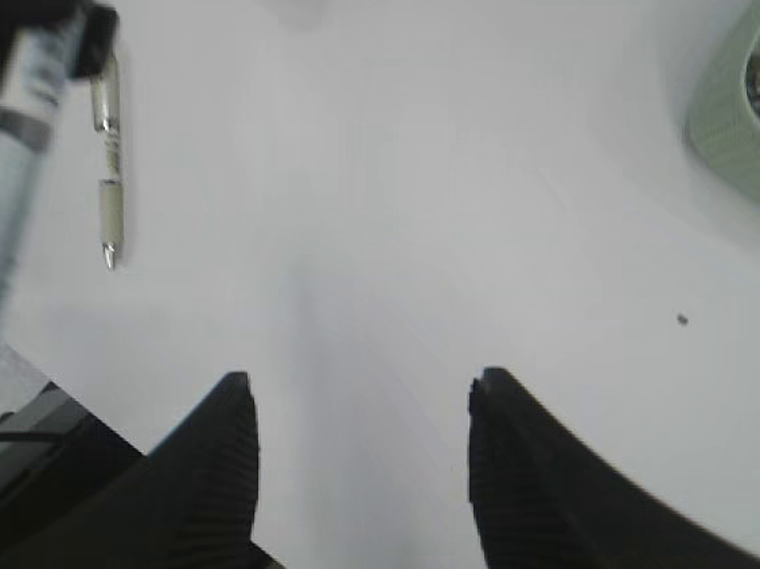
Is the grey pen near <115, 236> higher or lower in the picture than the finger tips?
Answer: higher
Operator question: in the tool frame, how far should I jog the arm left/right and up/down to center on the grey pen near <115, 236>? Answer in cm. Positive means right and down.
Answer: [-14.5, 8.6]
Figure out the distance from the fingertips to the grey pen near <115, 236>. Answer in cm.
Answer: 32.4
